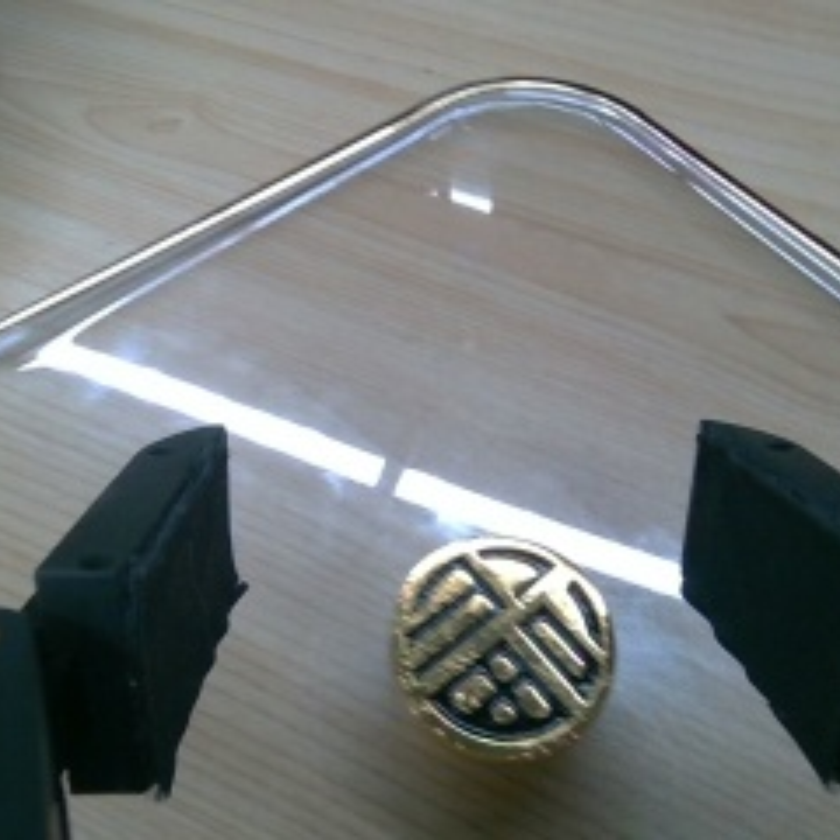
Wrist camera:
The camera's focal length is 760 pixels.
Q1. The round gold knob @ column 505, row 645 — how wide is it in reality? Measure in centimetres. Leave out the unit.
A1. 3

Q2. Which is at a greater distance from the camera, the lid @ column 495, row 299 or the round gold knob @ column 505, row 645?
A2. lid

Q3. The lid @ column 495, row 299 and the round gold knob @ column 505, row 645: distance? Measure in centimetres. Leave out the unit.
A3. 9

